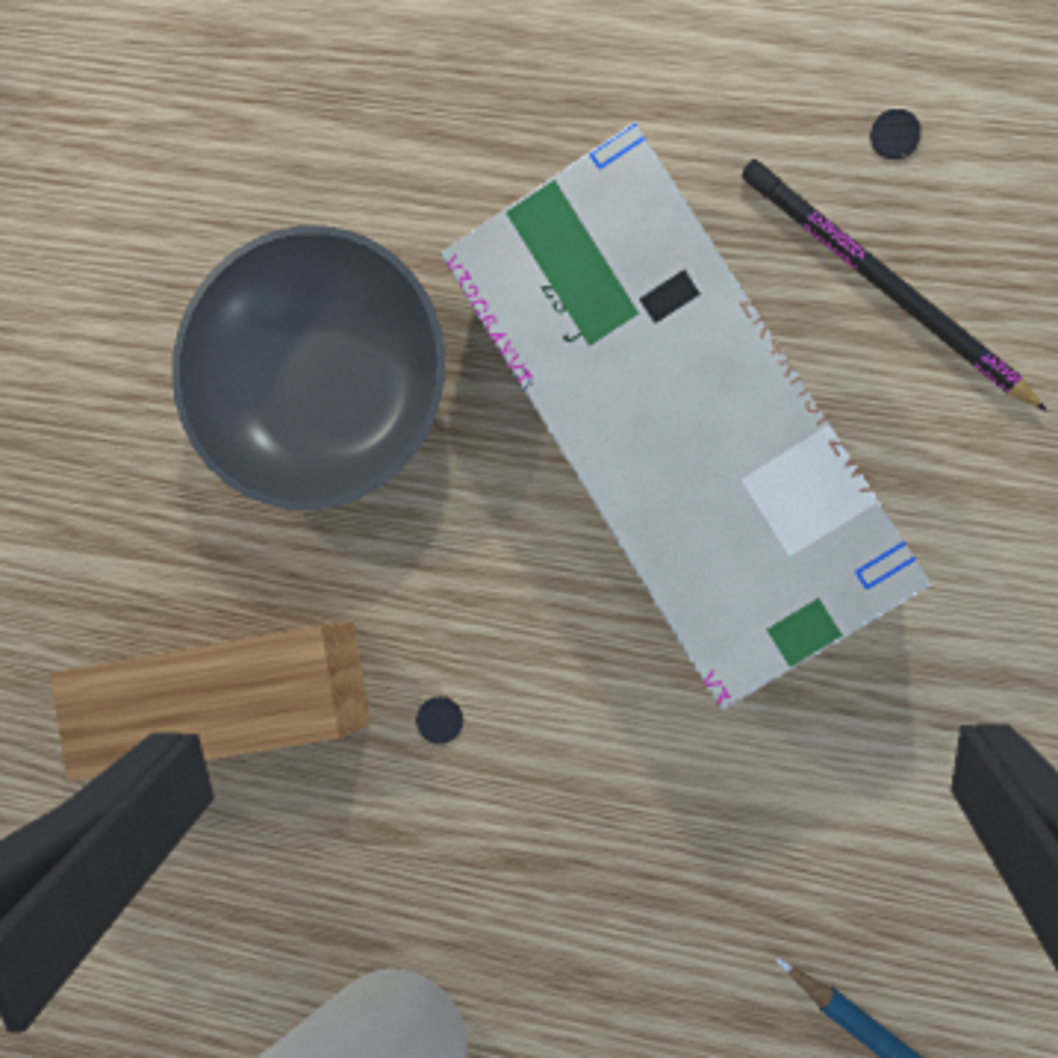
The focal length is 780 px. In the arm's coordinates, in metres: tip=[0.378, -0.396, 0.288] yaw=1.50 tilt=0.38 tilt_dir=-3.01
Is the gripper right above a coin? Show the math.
Coin: at (440, 720)
Going straight down, the gripper lands at: (661, 644)
Error right in the picture ≈ -0.086 m
Error up in the picture ≈ -0.029 m
Picture right, in the arm's axes = (cos(yaw), sin(yaw)) = (cos(1.50), sin(1.50)) = (0.071, 0.997)
Picture up, in the arm's axes = (-sin(yaw), cos(yaw)) = (-0.997, 0.071)
Move = error right · picture right + error up · picture up = -0.086 · (0.071, 0.997) + (-0.029) · (-0.997, 0.071) = (0.023, -0.088) m
Goal = tip + move = (0.378, -0.396) + (0.023, -0.088) = (0.401, -0.484) m
Length of the move = √(0.023² + (-0.088)²) = 0.091 m
Lined up (within 0.02 m)? 0.091 ≥ 0.02, so no
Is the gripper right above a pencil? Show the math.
Pencil: at (888, 281)
Going straight down, the gripper lands at: (661, 644)
Error right in the picture ≈ 0.086 m
Error up in the picture ≈ 0.132 m
Picture right, in the arm's axes = (cos(yaw), sin(yaw)) = (cos(1.50), sin(1.50)) = (0.071, 0.997)
Picture up, in the arm's axes = (-sin(yaw), cos(yaw)) = (-0.997, 0.071)
Move = error right · picture right + error up · picture up = 0.086 · (0.071, 0.997) + 0.132 · (-0.997, 0.071) = (-0.125, 0.095) m
Goal = tip + move = (0.378, -0.396) + (-0.125, 0.095) = (0.253, -0.301) m
Length of the move = √((-0.125)² + 0.095²) = 0.157 m
Lined up (within 0.02 m)? 0.157 ≥ 0.02, so no
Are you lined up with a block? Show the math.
Block: at (213, 696)
Going straight down, the gripper lands at: (661, 644)
Error right in the picture ≈ -0.163 m
Error up in the picture ≈ -0.017 m
Picture right, in the arm's axes = (cos(yaw), sin(yaw)) = (cos(1.50), sin(1.50)) = (0.071, 0.997)
Picture up, in the arm's axes = (-sin(yaw), cos(yaw)) = (-0.997, 0.071)
Move = error right · picture right + error up · picture up = -0.163 · (0.071, 0.997) + (-0.017) · (-0.997, 0.071) = (0.005, -0.164) m
Goal = tip + move = (0.378, -0.396) + (0.005, -0.164) = (0.383, -0.560) m
Length of the move = √(0.005² + (-0.164)²) = 0.164 m
Lined up (within 0.02 m)? 0.164 ≥ 0.02, so no
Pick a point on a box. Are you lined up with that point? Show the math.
Box: at (682, 419)
Going straight down, the gripper lands at: (661, 644)
Error right in the picture ≈ 0.011 m
Error up in the picture ≈ 0.077 m
Picture right, in the arm's axes = (cos(yaw), sin(yaw)) = (cos(1.50), sin(1.50)) = (0.071, 0.997)
Picture up, in the arm's axes = (-sin(yaw), cos(yaw)) = (-0.997, 0.071)
Move = error right · picture right + error up · picture up = 0.011 · (0.071, 0.997) + 0.077 · (-0.997, 0.071) = (-0.076, 0.016) m
Goal = tip + move = (0.378, -0.396) + (-0.076, 0.016) = (0.302, -0.380) m
Length of the move = √((-0.076)² + 0.016²) = 0.078 m
Lined up (within 0.02 m)? 0.078 ≥ 0.02, so no
